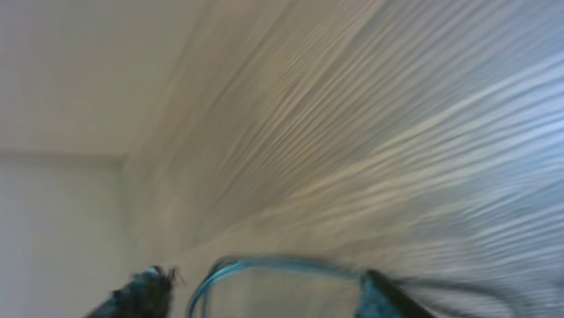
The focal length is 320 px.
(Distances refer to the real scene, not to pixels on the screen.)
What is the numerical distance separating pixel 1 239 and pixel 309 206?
913 millimetres

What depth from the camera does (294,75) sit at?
38.4cm

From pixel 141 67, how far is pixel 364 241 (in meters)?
0.601

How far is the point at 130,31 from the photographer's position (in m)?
0.595

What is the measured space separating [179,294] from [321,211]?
47.3 centimetres

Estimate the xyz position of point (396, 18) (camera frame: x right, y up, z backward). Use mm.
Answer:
(97, 120, -281)

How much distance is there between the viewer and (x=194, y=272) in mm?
610

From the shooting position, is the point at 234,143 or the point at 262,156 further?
the point at 234,143

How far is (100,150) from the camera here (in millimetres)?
984

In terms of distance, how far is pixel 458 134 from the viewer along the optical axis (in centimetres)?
24.1

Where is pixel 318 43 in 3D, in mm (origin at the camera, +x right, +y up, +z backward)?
(39, 124, -353)

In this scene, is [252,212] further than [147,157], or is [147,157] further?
[147,157]

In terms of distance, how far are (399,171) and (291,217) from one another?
15.2 cm

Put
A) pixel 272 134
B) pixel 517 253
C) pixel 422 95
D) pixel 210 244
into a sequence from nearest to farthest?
pixel 517 253 < pixel 422 95 < pixel 272 134 < pixel 210 244

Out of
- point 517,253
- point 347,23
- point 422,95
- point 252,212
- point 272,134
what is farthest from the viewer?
point 252,212

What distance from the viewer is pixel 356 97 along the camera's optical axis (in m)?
0.313

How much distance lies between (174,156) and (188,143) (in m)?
0.080

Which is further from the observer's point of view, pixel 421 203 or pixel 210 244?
pixel 210 244

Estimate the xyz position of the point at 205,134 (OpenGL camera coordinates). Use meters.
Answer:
(-0.135, 0.044, -0.568)

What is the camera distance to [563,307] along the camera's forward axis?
19.5cm

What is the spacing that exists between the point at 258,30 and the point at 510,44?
1.000ft

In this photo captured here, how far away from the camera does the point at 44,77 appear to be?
658 mm

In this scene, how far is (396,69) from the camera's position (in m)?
0.280
